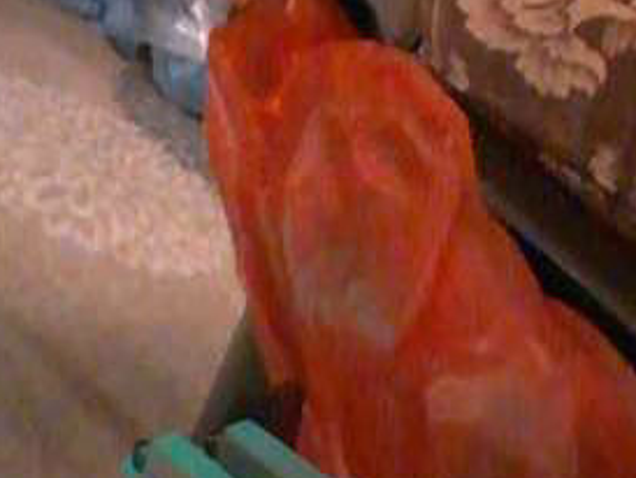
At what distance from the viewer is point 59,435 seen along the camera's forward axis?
56.4 centimetres

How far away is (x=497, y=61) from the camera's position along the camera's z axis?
821 millimetres

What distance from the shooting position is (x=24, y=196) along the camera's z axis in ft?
2.557

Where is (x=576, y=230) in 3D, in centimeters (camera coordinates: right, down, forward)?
(30.3, -0.6, 85.3)

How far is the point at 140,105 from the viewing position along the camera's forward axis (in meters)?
1.139

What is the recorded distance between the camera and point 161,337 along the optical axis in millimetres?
716

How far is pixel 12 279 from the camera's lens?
66.8 cm

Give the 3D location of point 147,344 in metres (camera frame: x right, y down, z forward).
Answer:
(-0.145, 0.067, 0.697)

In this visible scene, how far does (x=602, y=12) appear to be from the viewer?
770 mm

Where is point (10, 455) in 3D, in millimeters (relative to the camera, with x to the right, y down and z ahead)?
(-193, 102, 527)

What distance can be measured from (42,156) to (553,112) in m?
0.551

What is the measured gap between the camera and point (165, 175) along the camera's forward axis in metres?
0.997

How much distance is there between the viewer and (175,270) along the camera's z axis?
0.823 m
